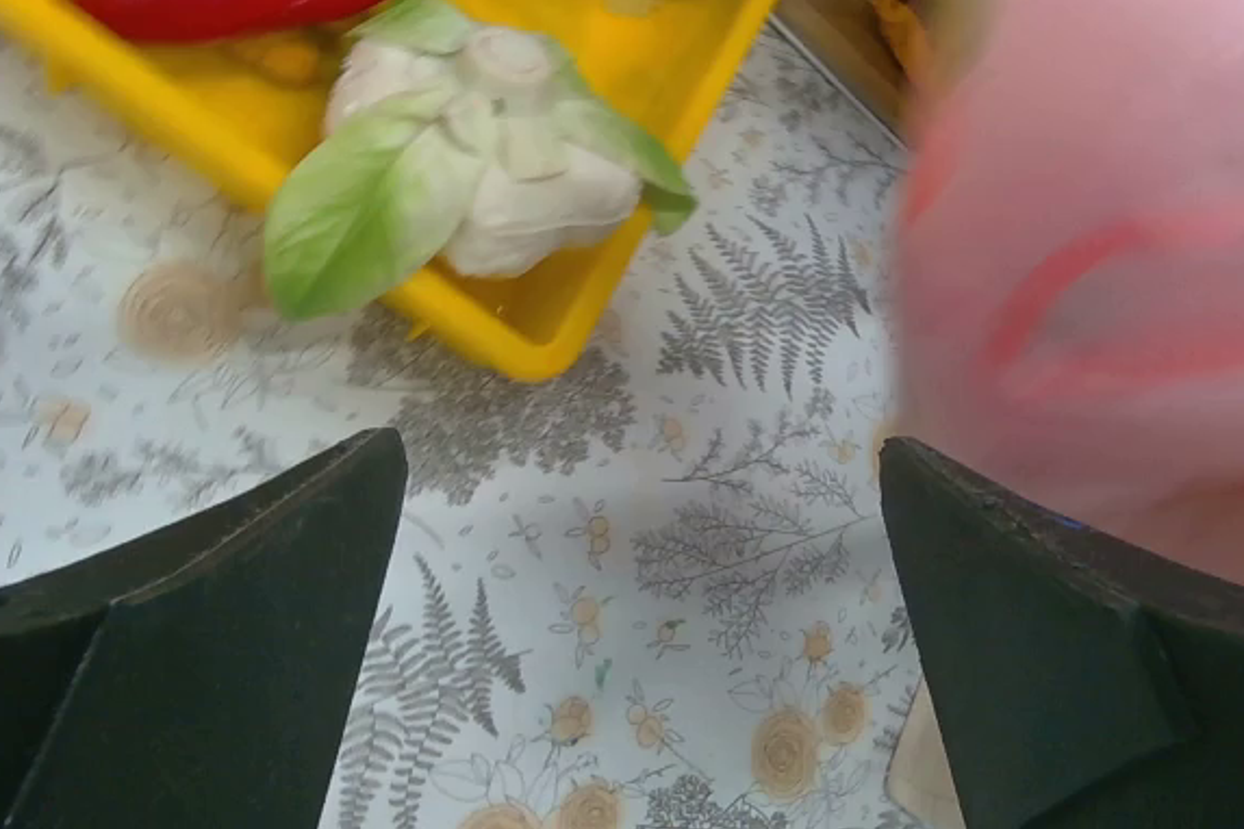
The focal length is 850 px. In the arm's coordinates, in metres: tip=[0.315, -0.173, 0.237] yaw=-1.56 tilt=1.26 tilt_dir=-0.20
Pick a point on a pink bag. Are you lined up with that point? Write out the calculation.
Pink bag: at (1130, 233)
Where the gripper would land, going straight down: (341, 546)
Offset right in the picture ≈ 0.079 m
Offset up in the picture ≈ 0.043 m
Picture right, in the arm's axes = (cos(yaw), sin(yaw)) = (cos(-1.56), sin(-1.56)) = (0.011, -1.000)
Picture up, in the arm's axes = (-sin(yaw), cos(yaw)) = (1.000, 0.011)
Move = offset right · picture right + offset up · picture up = 0.079 · (0.011, -1.000) + 0.043 · (1.000, 0.011) = (0.044, -0.079) m
Goal = tip + move = (0.315, -0.173) + (0.044, -0.079) = (0.359, -0.252) m
Length of the move = √(0.044² + (-0.079)²) = 0.090 m
Lined up (within 0.02 m)? 0.090 ≥ 0.02, so no
